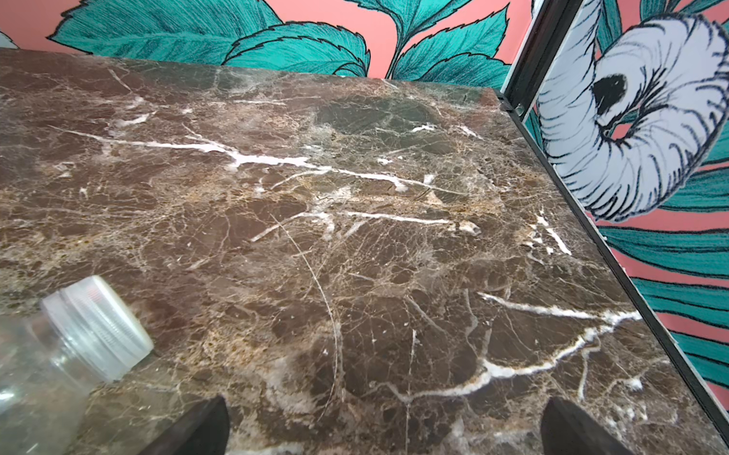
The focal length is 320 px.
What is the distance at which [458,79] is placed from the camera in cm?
43.5

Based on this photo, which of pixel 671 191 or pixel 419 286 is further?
pixel 671 191

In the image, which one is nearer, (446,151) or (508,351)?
(508,351)

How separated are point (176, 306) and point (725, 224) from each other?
0.379 m

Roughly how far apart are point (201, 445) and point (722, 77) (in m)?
0.376

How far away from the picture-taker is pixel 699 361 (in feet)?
0.788

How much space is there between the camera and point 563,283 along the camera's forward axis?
224 millimetres

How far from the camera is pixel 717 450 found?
0.165m

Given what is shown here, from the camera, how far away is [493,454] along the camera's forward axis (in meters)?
0.155

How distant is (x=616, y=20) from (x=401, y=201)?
0.290 metres

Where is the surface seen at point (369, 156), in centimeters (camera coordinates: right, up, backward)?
(0.5, 5.8, -28.9)

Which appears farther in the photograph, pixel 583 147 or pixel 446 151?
pixel 583 147

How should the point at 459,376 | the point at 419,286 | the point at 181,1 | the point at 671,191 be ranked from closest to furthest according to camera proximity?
the point at 459,376, the point at 419,286, the point at 671,191, the point at 181,1

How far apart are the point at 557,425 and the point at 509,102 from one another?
0.458 m

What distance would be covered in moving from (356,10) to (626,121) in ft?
0.997

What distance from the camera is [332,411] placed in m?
0.160

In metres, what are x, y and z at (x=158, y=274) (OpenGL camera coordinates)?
(-0.121, -0.026, -0.198)

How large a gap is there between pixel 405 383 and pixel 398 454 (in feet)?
0.101

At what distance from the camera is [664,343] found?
0.698 feet

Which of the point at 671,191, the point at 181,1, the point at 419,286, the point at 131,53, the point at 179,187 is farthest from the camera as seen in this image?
the point at 131,53

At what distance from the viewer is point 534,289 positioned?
0.219 m

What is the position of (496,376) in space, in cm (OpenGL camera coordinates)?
(7.5, -7.9, -17.9)

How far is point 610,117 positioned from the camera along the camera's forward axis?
0.322 meters
